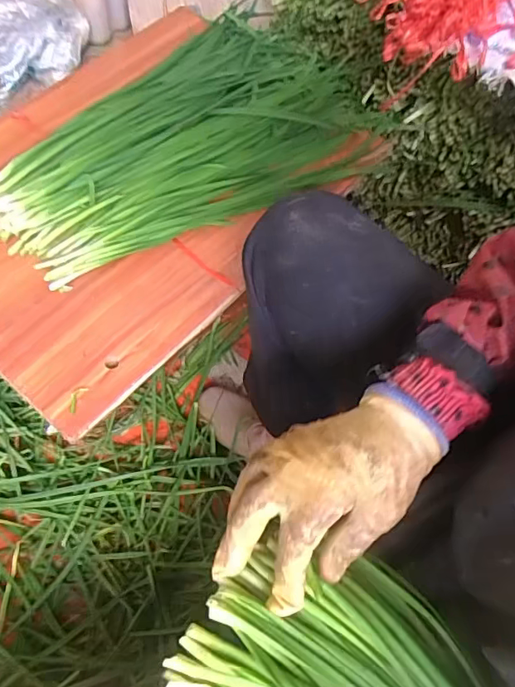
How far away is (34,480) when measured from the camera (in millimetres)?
717

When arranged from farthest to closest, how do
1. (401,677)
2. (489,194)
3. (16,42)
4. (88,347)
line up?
(16,42) > (489,194) > (88,347) > (401,677)

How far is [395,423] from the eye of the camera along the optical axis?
305mm

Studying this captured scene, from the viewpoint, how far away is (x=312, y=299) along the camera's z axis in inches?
16.85

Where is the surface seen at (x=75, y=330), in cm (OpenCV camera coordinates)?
(-19.6, -1.2, 53.3)

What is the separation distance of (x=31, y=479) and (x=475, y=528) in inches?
25.64

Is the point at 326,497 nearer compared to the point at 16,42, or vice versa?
the point at 326,497

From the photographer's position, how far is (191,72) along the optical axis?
66.2cm

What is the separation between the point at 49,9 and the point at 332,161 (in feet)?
2.77

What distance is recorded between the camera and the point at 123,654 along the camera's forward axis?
0.61 meters

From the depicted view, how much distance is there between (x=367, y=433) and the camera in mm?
302

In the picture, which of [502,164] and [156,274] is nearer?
[156,274]

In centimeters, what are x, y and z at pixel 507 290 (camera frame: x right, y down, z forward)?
(15.3, -3.1, 31.2)

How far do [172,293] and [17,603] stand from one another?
1.572 ft

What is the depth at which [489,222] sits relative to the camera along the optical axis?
2.578ft

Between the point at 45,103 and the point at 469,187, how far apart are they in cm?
61.2

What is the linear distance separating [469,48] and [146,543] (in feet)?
2.44

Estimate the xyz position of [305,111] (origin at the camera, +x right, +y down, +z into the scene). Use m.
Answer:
(0.062, -0.298, 0.680)

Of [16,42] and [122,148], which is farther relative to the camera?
[16,42]

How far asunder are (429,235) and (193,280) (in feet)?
1.72

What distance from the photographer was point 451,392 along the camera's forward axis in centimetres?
30.4

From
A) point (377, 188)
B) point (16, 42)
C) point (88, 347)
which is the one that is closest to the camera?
point (88, 347)

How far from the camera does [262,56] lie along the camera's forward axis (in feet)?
2.34
